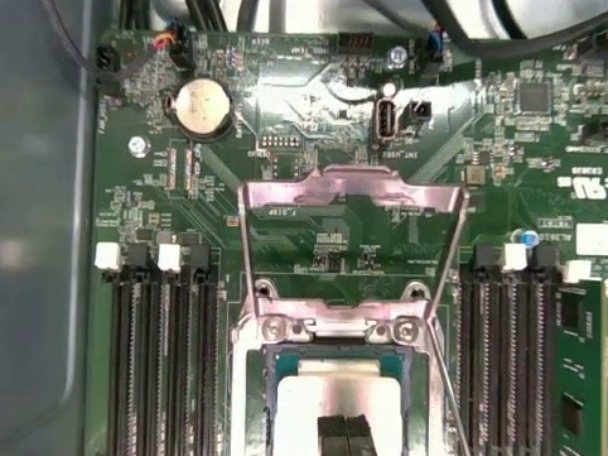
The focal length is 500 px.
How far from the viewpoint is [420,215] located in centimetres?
18.3

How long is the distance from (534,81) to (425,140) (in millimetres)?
47

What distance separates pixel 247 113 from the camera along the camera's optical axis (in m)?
0.18

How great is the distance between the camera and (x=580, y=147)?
184mm

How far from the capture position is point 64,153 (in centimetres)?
17.0

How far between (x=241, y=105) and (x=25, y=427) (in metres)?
0.12

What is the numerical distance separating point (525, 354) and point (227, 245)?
0.11 m

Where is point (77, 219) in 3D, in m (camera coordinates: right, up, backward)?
(-0.080, 0.003, -0.177)

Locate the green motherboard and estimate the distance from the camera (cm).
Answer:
(331, 245), 18.3 cm

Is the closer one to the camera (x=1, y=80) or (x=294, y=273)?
(x=1, y=80)

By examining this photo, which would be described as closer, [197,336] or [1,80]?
[1,80]

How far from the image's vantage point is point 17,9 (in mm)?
141

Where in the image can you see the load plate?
(350,190)

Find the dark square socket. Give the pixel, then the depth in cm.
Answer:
(251, 401), 17.8 cm

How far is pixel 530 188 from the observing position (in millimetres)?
183

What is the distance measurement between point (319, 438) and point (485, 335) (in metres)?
0.07

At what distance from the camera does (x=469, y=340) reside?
17.8 centimetres

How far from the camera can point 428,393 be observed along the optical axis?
17.7 centimetres

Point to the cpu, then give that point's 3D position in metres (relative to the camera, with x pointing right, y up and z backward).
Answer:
(338, 397), at (0.012, -0.058, -0.171)

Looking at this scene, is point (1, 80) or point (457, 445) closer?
point (1, 80)

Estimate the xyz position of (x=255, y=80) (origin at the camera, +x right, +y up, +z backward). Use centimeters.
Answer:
(-1.8, 5.5, -18.6)
